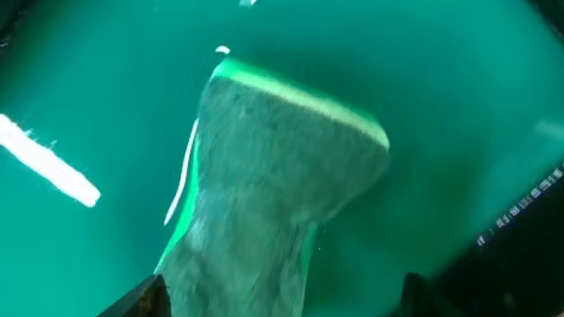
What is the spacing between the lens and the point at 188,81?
13.1cm

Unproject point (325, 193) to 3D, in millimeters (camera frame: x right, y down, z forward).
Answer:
(13, 10, 116)

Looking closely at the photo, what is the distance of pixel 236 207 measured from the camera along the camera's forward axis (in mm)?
118

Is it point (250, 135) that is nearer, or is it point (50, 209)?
point (250, 135)

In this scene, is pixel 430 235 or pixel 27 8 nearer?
pixel 27 8

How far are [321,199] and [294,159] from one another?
15mm

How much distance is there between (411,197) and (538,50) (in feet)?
0.215

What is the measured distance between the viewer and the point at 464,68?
130 millimetres

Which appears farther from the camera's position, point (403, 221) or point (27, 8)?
point (403, 221)

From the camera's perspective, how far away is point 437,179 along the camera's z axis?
143mm

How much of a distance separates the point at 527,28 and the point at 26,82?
0.552 ft

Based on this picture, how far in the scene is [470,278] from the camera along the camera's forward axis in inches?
5.70

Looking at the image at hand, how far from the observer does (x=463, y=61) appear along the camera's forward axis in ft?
0.425

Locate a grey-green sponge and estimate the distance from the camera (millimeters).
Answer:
(280, 169), 113 millimeters

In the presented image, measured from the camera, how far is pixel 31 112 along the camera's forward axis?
5.24 inches

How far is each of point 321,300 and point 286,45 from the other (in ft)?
0.334

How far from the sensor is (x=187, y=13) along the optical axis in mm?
124

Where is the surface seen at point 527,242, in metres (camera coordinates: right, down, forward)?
(0.088, 0.030, 0.136)
